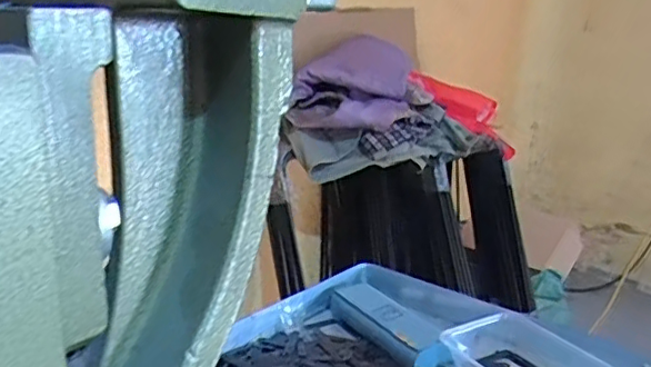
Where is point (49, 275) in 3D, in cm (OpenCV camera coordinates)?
(-7.4, 2.5, 17.2)

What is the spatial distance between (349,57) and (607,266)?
1740 millimetres

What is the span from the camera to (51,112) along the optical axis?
6.47 inches

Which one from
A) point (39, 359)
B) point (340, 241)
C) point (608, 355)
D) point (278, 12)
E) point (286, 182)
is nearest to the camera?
point (39, 359)

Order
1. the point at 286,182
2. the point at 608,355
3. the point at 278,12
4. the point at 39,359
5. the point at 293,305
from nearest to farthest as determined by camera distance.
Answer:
the point at 39,359
the point at 278,12
the point at 608,355
the point at 293,305
the point at 286,182

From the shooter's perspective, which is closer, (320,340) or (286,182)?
(320,340)

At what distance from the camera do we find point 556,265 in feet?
8.735

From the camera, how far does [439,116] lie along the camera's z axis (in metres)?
1.535

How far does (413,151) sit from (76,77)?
4.502 feet

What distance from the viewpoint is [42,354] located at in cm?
17.5

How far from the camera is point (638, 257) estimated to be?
265.1 centimetres

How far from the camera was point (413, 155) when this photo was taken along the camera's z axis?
1511 millimetres

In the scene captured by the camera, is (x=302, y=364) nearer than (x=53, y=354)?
No

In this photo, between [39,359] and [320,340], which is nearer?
[39,359]

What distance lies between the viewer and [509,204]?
1740 millimetres

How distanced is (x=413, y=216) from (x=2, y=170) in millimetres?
1535

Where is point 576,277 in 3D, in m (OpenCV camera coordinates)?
(1.055, 0.395, 2.685)

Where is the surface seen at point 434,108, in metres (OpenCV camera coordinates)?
(0.262, -0.179, 1.525)

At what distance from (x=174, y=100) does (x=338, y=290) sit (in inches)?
22.64

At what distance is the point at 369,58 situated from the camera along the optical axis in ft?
4.858

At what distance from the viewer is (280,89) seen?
224mm

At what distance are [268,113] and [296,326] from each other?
52.6 centimetres

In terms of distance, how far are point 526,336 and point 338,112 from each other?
87.0cm
